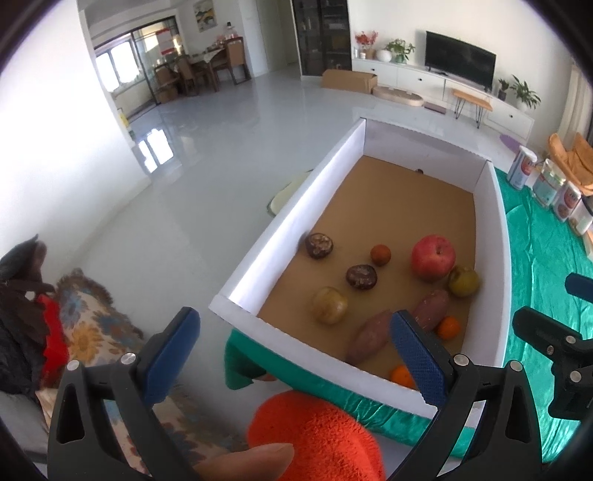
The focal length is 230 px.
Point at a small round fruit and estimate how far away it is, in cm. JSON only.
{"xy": [328, 306], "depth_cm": 26.9}
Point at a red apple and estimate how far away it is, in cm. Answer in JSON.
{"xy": [433, 252], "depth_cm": 27.5}
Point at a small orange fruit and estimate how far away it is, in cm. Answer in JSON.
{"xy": [449, 326], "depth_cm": 23.7}
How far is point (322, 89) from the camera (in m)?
2.348
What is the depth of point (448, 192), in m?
0.408
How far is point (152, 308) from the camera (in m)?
0.924
